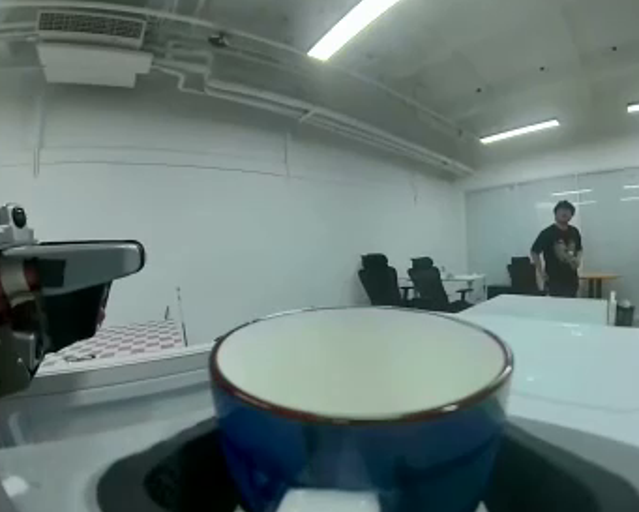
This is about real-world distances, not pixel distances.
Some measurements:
- pixel (377, 171)–pixel (401, 199) distance: 0.69 meters
- depth reading for pixel (268, 224): 3.49 meters
- camera-to-pixel (278, 259) distance: 3.53 meters
- range to pixel (549, 304): 1.50 meters
- estimated depth of pixel (371, 81): 2.93 meters
